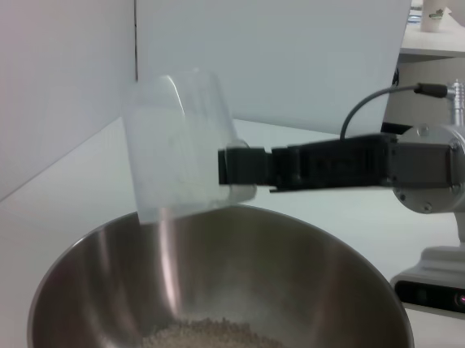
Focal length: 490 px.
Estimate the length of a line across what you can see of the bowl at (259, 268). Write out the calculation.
Actual span ≈ 21.3 cm
Edges: (34, 298), (396, 298)
Span in the image = 396 - 34 = 362 px
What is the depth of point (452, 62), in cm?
160.7
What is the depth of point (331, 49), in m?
0.717
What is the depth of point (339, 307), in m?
0.341
